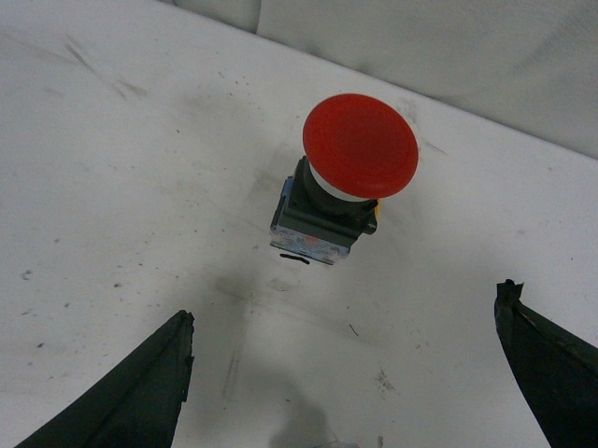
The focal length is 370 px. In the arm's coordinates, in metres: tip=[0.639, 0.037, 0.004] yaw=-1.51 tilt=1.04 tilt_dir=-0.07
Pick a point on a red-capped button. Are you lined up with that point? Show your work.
Red-capped button: at (360, 145)
Spot straight below the gripper: (281, 354)
Gap right in the image: about 0.007 m
Gap up in the image: about 0.050 m
Image right, in the arm's axes = (cos(yaw), sin(yaw)) = (cos(-1.51), sin(-1.51)) = (0.061, -0.998)
Image up, in the arm's axes = (-sin(yaw), cos(yaw)) = (0.998, 0.061)
Move = gap right * image right + gap up * image up = 0.007 * (0.061, -0.998) + 0.050 * (0.998, 0.061) = (0.050, -0.004) m
Target = tip + move = (0.639, 0.037) + (0.050, -0.004) = (0.689, 0.033) m
Distance to move = sqrt(0.050^2 + (-0.004)^2) = 0.050 m
Lined up (within 0.02 m)? 0.050 >= 0.02, so no
